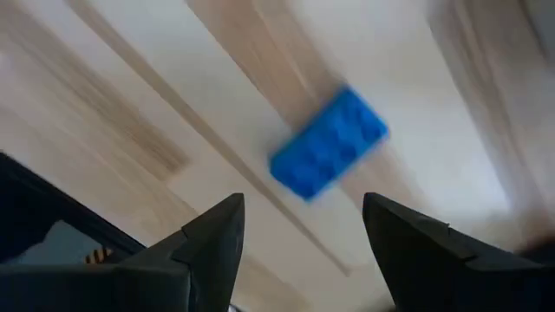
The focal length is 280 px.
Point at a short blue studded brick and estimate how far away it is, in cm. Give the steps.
Position in the image: (328, 152)
Opposite edges: (287, 187), (369, 106)
Span in pixels = √((369 − 287)² + (187 − 106)²) = 115 px
Actual span ≈ 6.7 cm
Distance = focal length × actual span / span in pixels = 280 × 6.7 / 115 = 16.3 cm
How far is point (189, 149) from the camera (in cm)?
17.2
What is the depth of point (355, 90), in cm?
15.9
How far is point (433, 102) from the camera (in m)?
0.165
